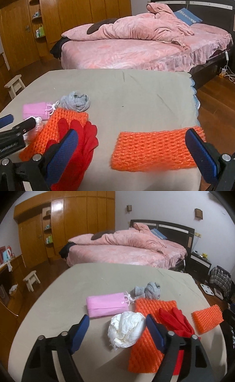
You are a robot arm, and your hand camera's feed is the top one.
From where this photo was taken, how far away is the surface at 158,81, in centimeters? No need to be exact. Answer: 33 centimeters.
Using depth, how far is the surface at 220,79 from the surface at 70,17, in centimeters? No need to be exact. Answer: 305 centimeters.
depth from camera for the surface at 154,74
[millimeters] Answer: 366 millimeters.
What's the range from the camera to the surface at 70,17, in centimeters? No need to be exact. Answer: 246 centimeters.
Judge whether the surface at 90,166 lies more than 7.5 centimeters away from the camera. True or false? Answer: True.
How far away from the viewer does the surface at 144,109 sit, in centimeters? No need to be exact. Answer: 26 centimeters.
